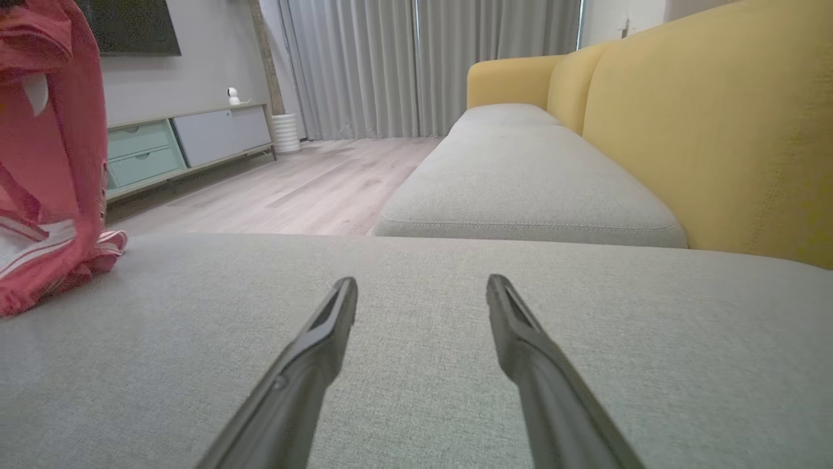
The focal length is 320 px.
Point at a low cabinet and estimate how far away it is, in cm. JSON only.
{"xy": [170, 143], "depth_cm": 195.4}
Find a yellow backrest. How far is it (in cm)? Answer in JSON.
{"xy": [716, 124], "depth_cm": 48.7}
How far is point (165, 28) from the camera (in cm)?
210.8
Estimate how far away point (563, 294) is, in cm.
27.9
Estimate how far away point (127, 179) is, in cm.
174.3
